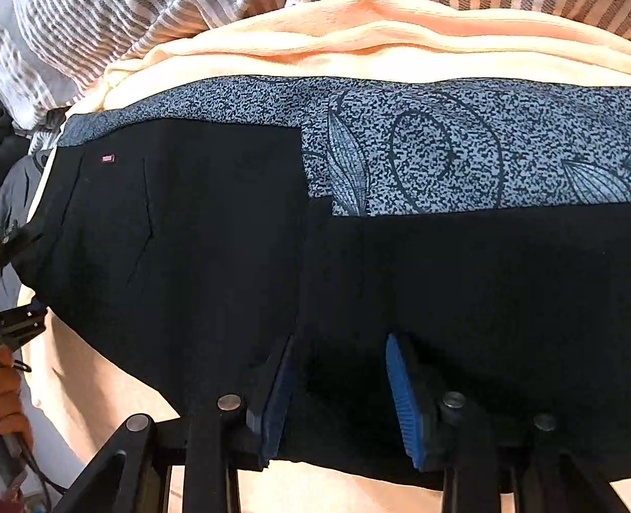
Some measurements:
Question: Along the viewing direction, how far away is pixel (327, 483)? Roughly is fine.
Answer: about 136 millimetres

Question: Is it more than 90 millimetres from the camera to pixel (291, 500)? (yes/no)
Answer: yes

Question: What's the camera's distance to pixel (150, 251)? Roughly is fine.
Answer: about 180 millimetres

Question: Which has the lower depth value, pixel (517, 37) or pixel (558, 379)?
Answer: pixel (558, 379)

Question: Is pixel (436, 13) nearer the camera than pixel (142, 184), or is it the reverse?
Answer: pixel (436, 13)

Question: How far would I have to move to get from pixel (517, 37) to pixel (150, 251) in a straight line? Roughly is fine.
Answer: about 260 millimetres

Question: In the actual world, pixel (291, 500) is how far from pixel (327, 483)? Roughly is fine.
Answer: about 30 millimetres

